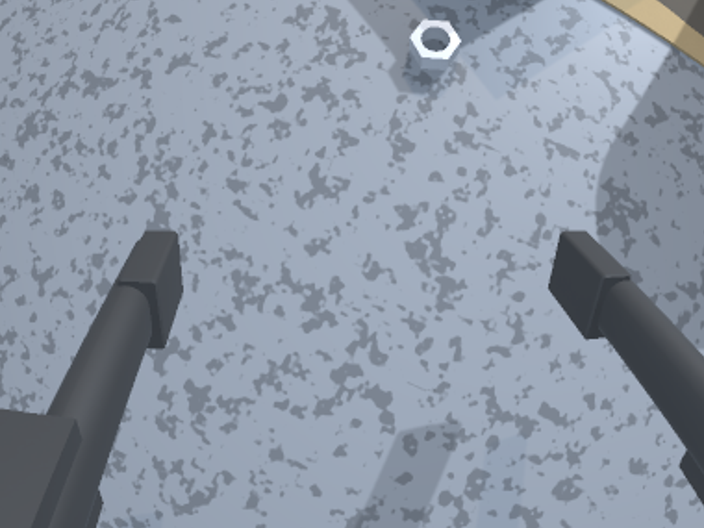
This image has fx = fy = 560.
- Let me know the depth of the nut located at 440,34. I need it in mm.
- approximately 189 mm
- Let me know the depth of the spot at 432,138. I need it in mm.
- approximately 187 mm
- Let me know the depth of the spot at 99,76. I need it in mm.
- approximately 201 mm
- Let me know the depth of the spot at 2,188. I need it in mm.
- approximately 196 mm
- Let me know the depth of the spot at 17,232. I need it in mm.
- approximately 193 mm
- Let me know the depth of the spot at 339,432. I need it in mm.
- approximately 174 mm
